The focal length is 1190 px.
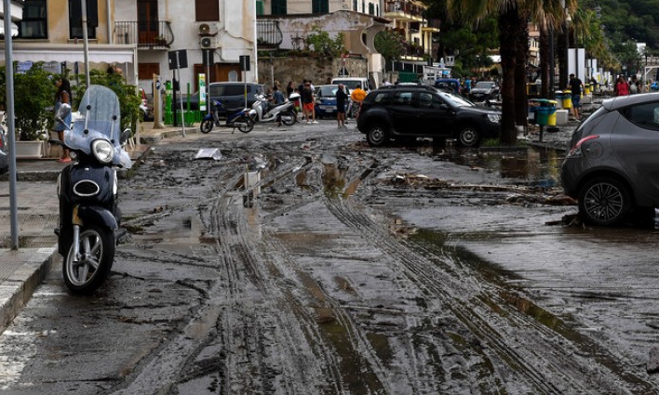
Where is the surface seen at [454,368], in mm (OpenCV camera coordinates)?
(734, 1005, 6971)

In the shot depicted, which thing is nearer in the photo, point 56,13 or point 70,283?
point 70,283

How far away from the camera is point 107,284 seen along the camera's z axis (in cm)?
1036

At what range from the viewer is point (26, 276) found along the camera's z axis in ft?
32.4

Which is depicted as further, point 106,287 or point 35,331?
point 106,287

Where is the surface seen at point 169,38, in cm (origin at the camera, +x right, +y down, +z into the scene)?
(-813, -811, 6076)

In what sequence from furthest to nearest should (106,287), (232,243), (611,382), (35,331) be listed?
1. (232,243)
2. (106,287)
3. (35,331)
4. (611,382)

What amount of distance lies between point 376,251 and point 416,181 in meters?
8.52

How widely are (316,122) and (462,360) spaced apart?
44954mm

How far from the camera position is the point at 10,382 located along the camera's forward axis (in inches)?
274

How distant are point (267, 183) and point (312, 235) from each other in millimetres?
7414

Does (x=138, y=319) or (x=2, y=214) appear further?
(x=2, y=214)

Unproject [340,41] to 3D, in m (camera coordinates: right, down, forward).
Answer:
(0.65, -9.46, 71.99)

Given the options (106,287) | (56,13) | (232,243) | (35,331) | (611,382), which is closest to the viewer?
(611,382)

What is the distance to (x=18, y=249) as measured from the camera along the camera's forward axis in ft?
37.9

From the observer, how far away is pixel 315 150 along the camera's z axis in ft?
101

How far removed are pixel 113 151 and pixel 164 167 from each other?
14558 millimetres

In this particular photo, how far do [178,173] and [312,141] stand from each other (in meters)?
11.5

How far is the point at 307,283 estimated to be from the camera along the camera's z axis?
402 inches

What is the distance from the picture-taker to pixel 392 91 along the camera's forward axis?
32.6m

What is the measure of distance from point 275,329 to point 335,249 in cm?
426

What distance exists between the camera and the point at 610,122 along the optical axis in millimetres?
14429

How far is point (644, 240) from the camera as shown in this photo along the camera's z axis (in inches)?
513
